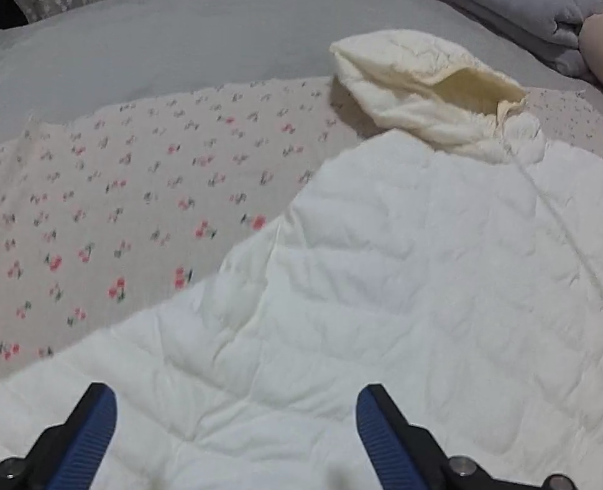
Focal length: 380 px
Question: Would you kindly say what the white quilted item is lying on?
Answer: It is lying on a pale fabric printed with small red and dark motifs.

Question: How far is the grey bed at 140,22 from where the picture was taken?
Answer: 66.4 cm

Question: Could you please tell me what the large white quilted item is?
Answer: It is a white quilted garment with a hood.

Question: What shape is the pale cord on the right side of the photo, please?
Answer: The cord is long and thin.

